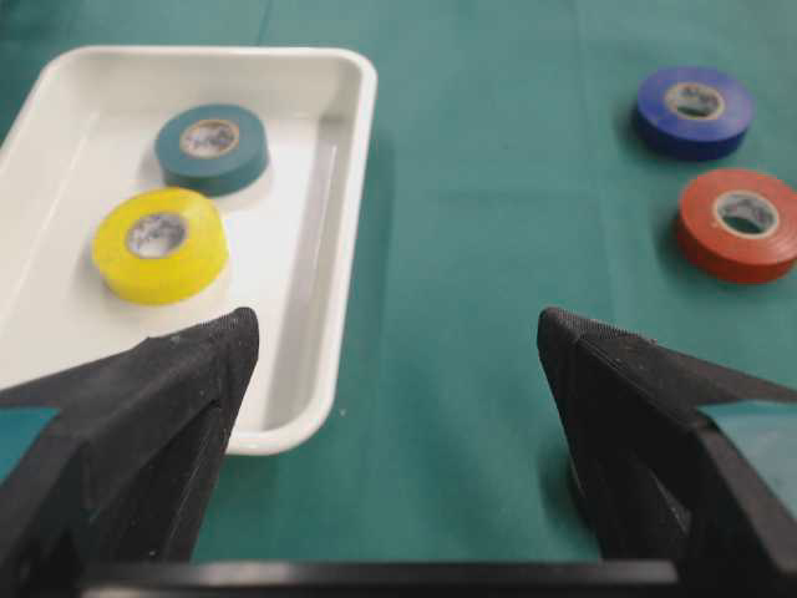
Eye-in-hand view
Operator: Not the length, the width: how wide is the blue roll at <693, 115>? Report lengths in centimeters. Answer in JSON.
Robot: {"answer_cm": 7.2}
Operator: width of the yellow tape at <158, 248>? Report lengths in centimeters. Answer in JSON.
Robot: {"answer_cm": 7.5}
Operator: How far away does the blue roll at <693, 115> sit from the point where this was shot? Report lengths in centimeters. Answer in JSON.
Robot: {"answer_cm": 52.7}
